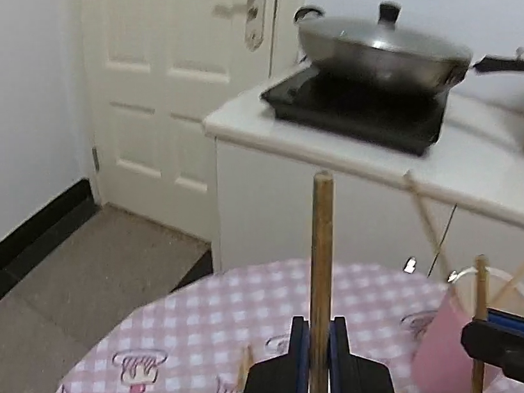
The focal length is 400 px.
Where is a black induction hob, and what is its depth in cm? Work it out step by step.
Location: (339, 106)
Endpoints: (263, 92), (441, 125)
Span in pixels = √((441 − 263)² + (125 − 92)²) = 181 px
Real span ≈ 28.3 cm
Depth = focal length × real span ÷ span in pixels = 400 × 28.3 ÷ 181 = 62.5 cm
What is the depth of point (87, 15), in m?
1.095
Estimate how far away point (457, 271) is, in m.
0.576
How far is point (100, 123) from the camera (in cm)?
136.5
